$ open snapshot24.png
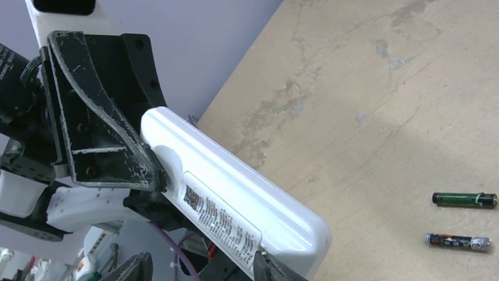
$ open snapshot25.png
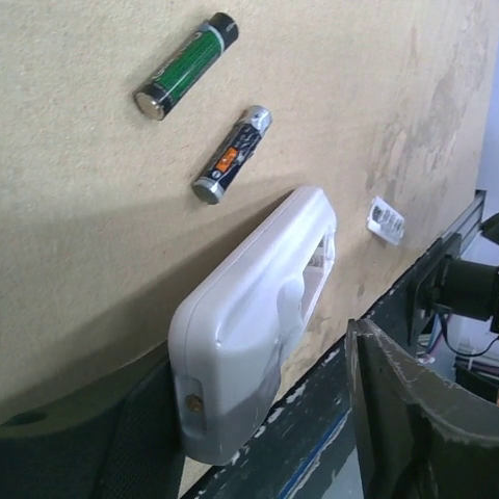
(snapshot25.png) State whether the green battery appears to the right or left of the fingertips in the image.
Left
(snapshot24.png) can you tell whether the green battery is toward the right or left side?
Right
